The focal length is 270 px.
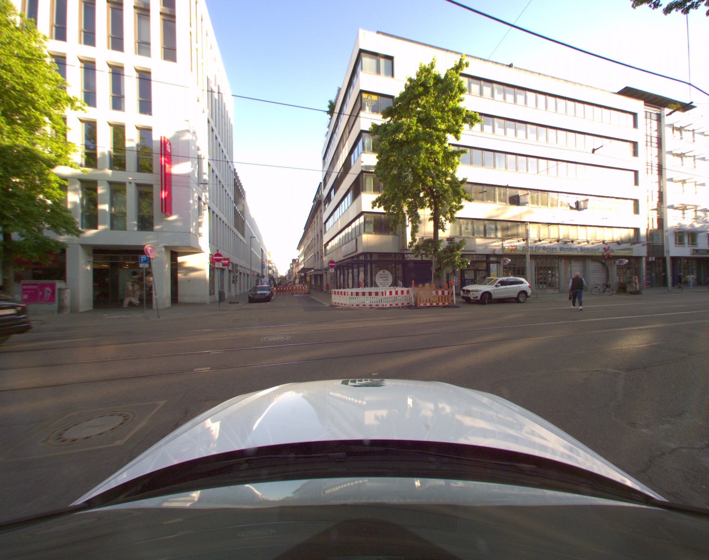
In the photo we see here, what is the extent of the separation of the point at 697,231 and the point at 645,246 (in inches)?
389

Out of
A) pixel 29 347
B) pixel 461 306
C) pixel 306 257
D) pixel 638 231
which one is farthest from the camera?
pixel 306 257

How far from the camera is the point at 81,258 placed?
15.1m

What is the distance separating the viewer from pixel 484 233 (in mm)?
23238

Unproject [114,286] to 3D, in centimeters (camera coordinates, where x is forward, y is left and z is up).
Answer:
(1839, 1701, -56)

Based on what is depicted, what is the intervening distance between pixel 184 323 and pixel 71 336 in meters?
3.13

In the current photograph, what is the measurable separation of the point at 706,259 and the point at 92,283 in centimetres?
6364

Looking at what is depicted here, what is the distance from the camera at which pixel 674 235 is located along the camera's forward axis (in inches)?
1196

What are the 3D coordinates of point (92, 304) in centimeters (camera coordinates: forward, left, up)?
(1574, 1588, -152)

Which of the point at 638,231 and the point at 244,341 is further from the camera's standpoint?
the point at 638,231

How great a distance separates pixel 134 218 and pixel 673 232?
5146 cm

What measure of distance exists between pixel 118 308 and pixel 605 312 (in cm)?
2663

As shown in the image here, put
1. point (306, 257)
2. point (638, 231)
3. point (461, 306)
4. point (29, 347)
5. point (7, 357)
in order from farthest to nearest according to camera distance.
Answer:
point (306, 257) → point (638, 231) → point (461, 306) → point (29, 347) → point (7, 357)

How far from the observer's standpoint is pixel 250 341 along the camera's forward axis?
279 inches

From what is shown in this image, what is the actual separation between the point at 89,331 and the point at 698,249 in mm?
54649

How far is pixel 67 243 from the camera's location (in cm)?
1474

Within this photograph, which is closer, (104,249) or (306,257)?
(104,249)

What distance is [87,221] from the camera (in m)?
17.0

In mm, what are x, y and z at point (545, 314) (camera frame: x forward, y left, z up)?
(10830, -7574, -1465)

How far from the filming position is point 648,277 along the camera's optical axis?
3145 cm

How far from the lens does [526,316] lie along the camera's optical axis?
10.4 meters

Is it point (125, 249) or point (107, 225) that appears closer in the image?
point (107, 225)

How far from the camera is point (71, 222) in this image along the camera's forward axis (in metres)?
13.3
